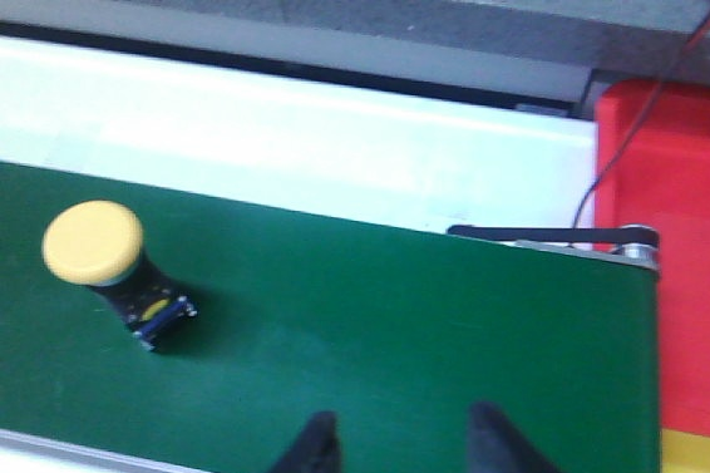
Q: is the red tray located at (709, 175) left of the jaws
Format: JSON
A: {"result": false}
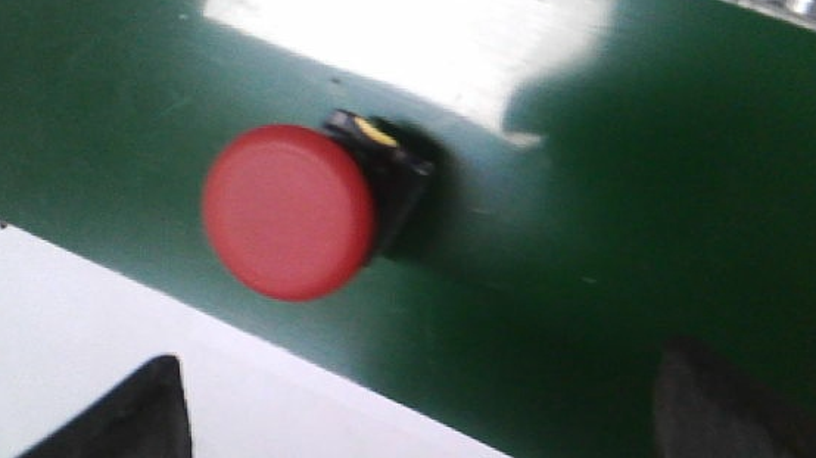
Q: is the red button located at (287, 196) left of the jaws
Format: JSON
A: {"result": true}
